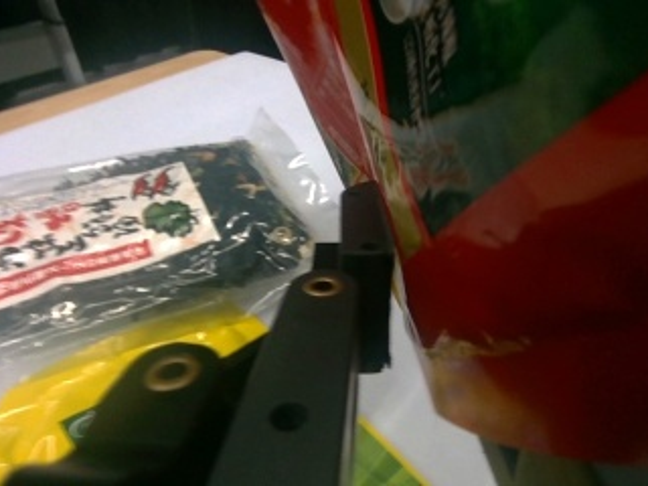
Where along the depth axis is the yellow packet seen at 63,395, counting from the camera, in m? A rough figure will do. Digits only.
0.19

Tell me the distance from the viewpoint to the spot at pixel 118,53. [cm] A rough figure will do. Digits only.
212

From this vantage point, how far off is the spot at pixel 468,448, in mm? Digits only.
187

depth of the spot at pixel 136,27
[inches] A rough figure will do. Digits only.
83

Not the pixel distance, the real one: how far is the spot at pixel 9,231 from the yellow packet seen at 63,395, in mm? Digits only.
109

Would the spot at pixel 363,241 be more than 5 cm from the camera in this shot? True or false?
true

